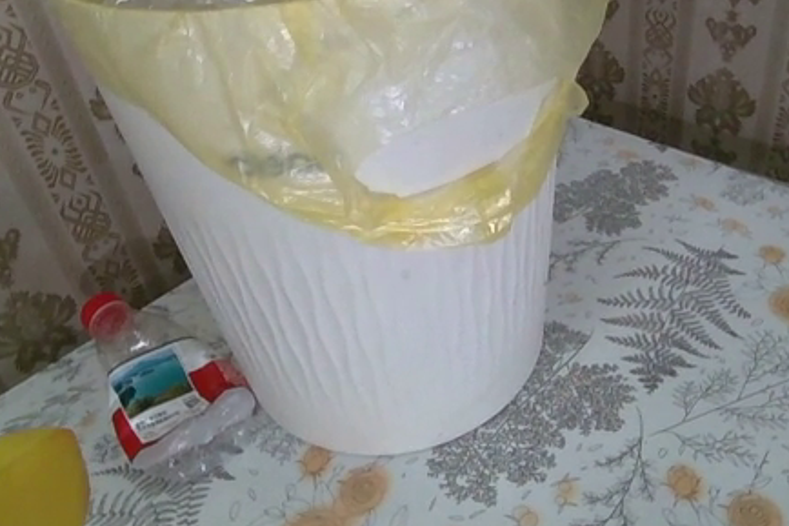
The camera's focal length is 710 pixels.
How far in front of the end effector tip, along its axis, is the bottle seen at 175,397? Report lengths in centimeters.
About 28.5 cm

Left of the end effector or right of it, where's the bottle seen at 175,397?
Left

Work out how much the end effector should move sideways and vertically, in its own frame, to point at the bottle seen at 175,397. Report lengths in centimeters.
16.3 cm to the left; 24.4 cm down

